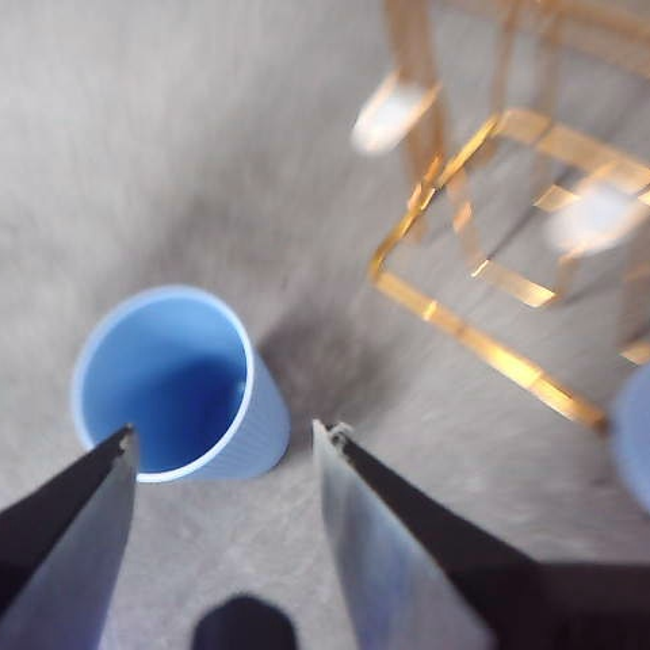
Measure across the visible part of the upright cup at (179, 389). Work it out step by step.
Real span ≈ 8.2 cm
Endpoints: (174, 286), (184, 478)
Span in pixels = √((184 − 174)² + (478 − 286)²) = 192 px
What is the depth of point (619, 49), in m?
0.35
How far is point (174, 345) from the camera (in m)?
0.30
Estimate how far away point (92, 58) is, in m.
0.51
